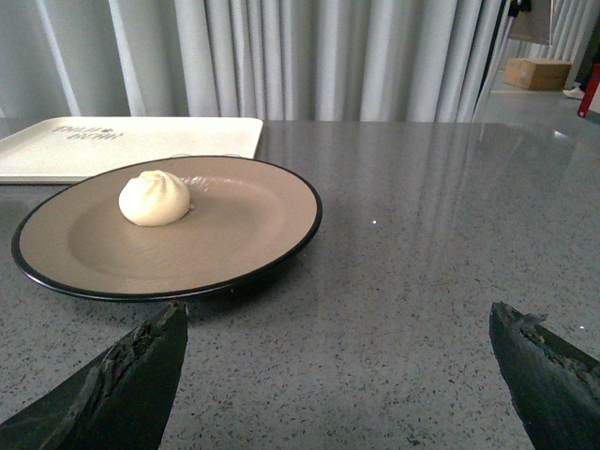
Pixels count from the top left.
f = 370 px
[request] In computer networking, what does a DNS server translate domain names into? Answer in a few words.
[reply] IP addresses
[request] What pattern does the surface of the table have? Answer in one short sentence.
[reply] The table has a fine speckled pattern of light and dark flecks.
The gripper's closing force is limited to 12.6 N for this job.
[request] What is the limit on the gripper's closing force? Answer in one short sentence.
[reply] The closing force is limited to 12.6 N.
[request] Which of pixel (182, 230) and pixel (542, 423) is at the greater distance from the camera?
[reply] pixel (182, 230)
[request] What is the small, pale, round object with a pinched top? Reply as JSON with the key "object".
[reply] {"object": "steamed bun"}
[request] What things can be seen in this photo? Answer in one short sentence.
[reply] A steamed bun on a beige plate, a cream tray, a grey table, a pale curtain, a cardboard box and two dark gripper fingers are in view.
